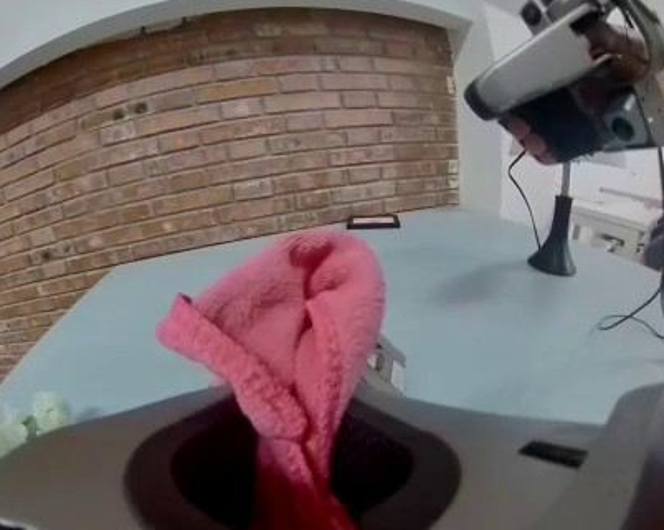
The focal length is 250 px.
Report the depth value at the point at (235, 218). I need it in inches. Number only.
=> 27.5
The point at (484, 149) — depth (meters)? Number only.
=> 0.792
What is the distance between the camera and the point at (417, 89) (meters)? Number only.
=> 0.763
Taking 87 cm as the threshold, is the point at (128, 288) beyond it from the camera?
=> No.
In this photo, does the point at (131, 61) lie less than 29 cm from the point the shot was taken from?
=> No.
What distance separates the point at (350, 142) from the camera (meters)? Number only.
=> 0.749
